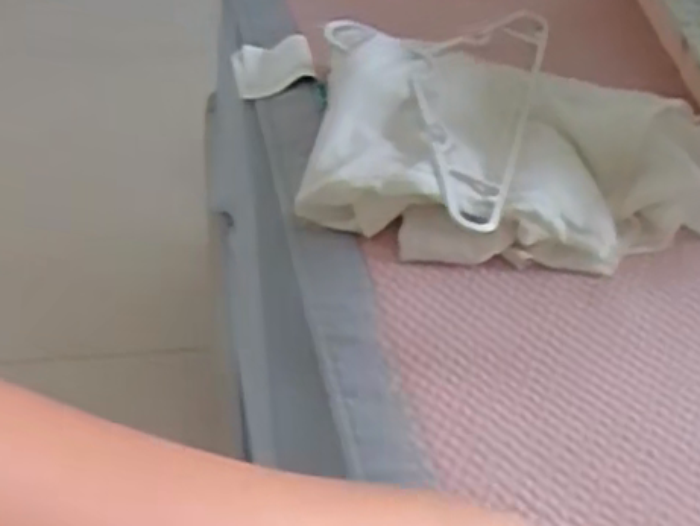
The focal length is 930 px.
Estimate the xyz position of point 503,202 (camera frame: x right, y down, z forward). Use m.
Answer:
(0.117, -0.046, 0.717)

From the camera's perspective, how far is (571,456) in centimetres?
60.2

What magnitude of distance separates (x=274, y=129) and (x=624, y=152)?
1.080 feet

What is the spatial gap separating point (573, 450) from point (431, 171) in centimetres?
24.6

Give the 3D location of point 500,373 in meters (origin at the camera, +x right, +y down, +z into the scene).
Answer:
(0.105, 0.077, 0.651)

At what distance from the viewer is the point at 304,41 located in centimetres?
95.8

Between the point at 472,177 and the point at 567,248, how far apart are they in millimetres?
92

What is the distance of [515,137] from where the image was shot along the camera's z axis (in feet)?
2.70

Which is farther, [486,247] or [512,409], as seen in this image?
[486,247]

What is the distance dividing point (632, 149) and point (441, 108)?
0.546 feet

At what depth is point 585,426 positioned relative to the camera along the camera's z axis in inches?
24.48

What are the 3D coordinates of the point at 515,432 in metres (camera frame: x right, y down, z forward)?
(0.109, 0.111, 0.615)

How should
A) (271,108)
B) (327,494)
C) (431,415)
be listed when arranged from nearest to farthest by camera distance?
(327,494)
(431,415)
(271,108)

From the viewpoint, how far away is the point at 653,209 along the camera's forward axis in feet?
2.46

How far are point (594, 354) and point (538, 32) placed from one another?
1.400 ft

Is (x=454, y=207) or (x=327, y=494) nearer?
(x=327, y=494)

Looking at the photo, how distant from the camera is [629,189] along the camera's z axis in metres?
0.76

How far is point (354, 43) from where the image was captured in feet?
2.93

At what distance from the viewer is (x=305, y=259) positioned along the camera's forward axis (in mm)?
745

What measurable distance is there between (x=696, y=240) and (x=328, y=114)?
0.32 m

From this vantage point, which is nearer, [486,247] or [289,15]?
[486,247]

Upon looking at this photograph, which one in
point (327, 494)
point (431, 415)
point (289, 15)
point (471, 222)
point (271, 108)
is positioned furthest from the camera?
point (289, 15)

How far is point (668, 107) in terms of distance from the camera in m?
0.77
